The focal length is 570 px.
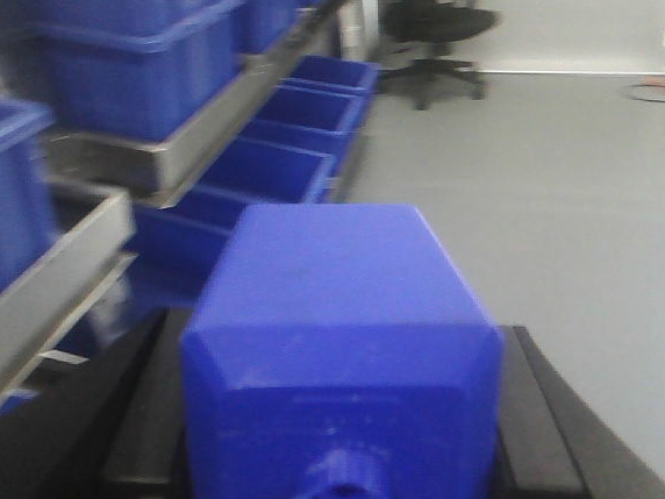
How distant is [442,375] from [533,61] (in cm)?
367.4

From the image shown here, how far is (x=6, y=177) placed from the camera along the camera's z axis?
1.901ft

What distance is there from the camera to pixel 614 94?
3.000 meters

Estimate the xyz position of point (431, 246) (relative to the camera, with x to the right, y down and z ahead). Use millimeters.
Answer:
(19, -1, 109)

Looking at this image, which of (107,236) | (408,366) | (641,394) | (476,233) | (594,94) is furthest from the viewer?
(594,94)

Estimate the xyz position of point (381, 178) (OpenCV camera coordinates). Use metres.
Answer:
(0.209, -0.301, 2.426)

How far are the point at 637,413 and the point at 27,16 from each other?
142.1 centimetres

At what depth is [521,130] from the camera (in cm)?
272.1

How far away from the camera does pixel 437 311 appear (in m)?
0.086

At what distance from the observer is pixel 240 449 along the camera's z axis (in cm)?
7.9

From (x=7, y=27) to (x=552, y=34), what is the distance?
318.5 centimetres

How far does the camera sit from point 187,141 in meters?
0.922

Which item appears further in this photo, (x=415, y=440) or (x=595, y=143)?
(x=595, y=143)

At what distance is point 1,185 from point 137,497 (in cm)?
58.8

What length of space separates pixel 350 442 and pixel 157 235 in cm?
137.2

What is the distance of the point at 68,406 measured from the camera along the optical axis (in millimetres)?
82

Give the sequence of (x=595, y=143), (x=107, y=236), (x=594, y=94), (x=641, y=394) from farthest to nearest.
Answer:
(x=594, y=94), (x=595, y=143), (x=641, y=394), (x=107, y=236)

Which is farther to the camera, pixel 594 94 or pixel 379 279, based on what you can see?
pixel 594 94

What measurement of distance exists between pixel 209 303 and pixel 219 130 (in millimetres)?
1002

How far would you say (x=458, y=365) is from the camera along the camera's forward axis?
0.078 m

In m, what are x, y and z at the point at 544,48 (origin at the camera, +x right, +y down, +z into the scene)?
(1.226, -1.165, 3.329)

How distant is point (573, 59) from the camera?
3.319m

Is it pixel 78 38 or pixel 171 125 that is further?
pixel 171 125
